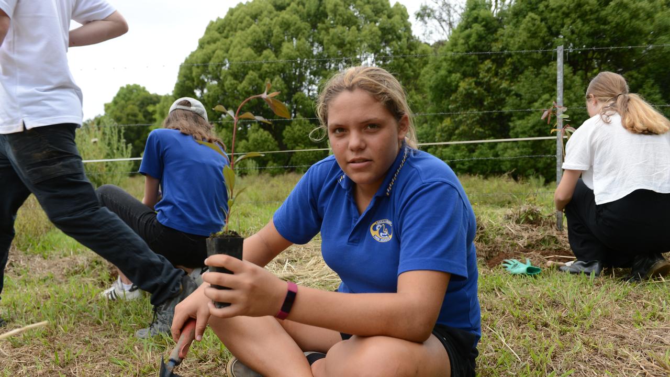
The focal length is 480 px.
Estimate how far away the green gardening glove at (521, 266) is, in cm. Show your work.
Opposite edges: (503, 267), (539, 267)
Real span ≈ 22.7 cm
Apparent span = 539 − 503 = 36 px
Distance from the camera = focal length × real span ÷ apparent span = 480 × 22.7 ÷ 36 = 302.7 cm
